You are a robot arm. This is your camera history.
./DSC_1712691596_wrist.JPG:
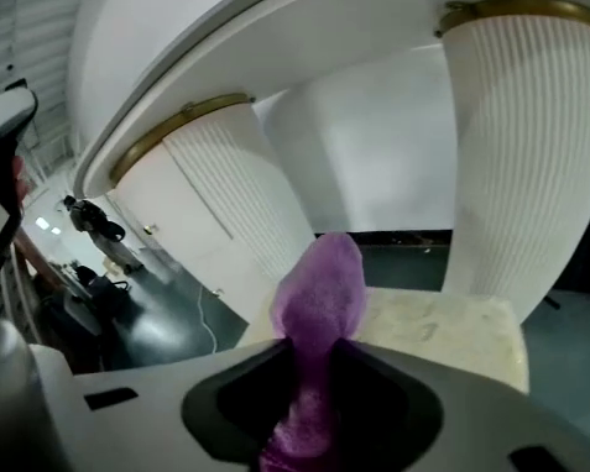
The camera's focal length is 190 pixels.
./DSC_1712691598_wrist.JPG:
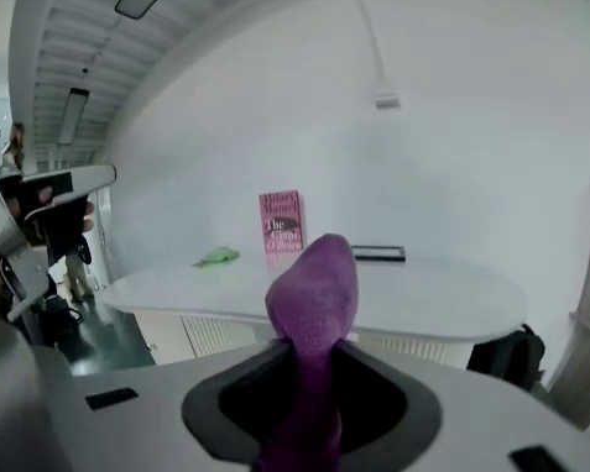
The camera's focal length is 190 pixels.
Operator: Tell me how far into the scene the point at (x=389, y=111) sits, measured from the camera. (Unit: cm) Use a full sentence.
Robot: Relative to the camera, the point at (x=389, y=111) sits at a depth of 57.5 centimeters.
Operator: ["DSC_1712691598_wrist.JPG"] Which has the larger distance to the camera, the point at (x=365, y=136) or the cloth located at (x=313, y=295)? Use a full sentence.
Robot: Checking the point at (x=365, y=136) against the cloth located at (x=313, y=295), the farther from the camera turns out to be the point at (x=365, y=136).
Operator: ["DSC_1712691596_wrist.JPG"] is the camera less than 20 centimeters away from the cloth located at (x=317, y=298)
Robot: yes
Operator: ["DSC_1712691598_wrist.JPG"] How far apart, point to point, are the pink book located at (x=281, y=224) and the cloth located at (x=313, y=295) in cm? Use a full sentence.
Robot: The distance from the pink book located at (x=281, y=224) to the cloth located at (x=313, y=295) is 65.2 centimeters.
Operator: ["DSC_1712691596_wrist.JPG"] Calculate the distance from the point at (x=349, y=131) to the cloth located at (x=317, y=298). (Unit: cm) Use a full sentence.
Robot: The real-world distance between the point at (x=349, y=131) and the cloth located at (x=317, y=298) is approximately 64.2 centimeters.
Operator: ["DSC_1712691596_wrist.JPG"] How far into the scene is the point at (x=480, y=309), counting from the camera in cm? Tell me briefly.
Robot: The point at (x=480, y=309) is at a depth of 13.4 centimeters.
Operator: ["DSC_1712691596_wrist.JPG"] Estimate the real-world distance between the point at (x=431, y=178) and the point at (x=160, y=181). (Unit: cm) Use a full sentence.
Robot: The point at (x=431, y=178) and the point at (x=160, y=181) sit about 79.2 centimeters from each other.
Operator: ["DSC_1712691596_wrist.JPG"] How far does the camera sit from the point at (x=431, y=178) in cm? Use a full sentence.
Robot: The point at (x=431, y=178) has a depth from the camera of 56.9 centimeters.
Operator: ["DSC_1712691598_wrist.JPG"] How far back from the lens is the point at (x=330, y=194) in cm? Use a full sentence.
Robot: The image puts the point at (x=330, y=194) at a depth of 70.9 centimeters.
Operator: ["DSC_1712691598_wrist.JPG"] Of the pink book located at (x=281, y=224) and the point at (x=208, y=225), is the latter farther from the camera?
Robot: yes
